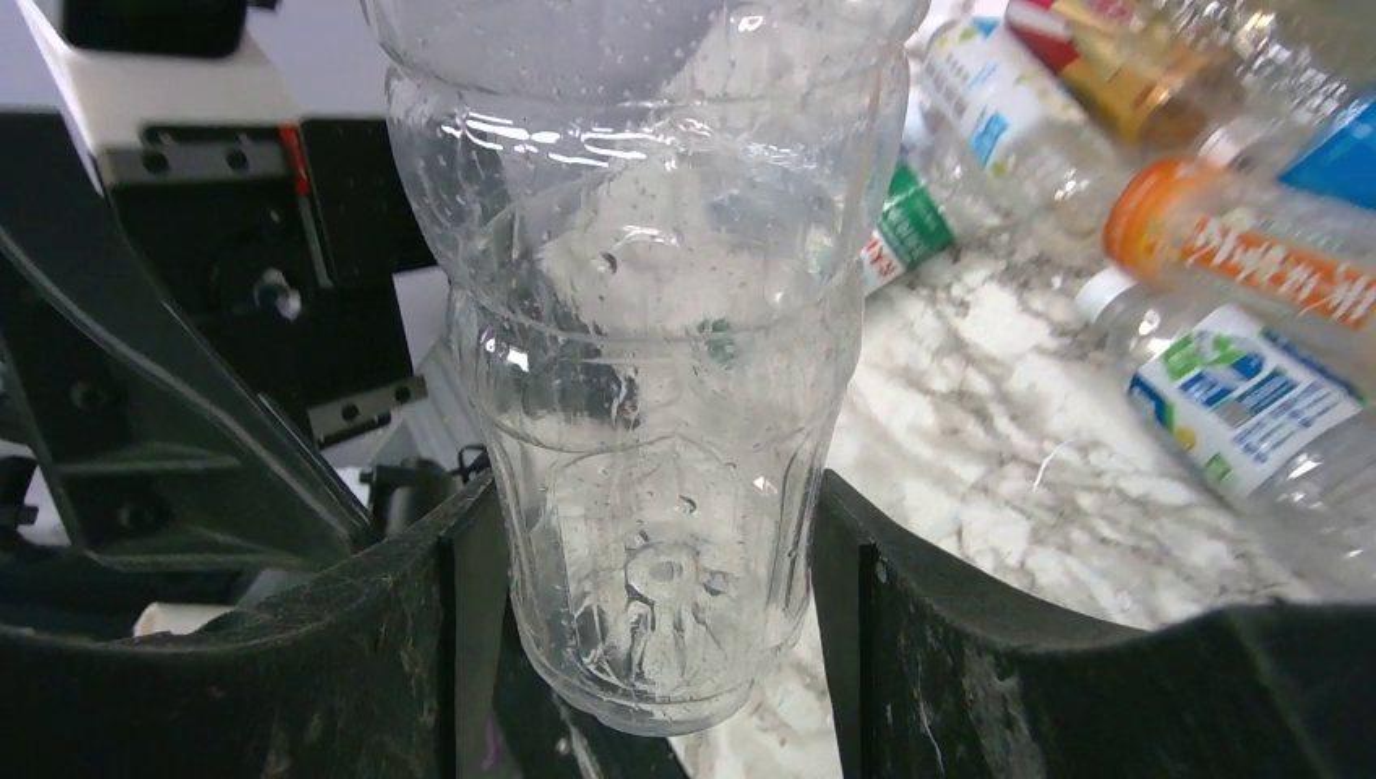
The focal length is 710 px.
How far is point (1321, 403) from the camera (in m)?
0.29
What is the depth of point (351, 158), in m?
0.21
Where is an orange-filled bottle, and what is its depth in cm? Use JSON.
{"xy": [1225, 231], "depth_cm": 32.8}
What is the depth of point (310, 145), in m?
0.20
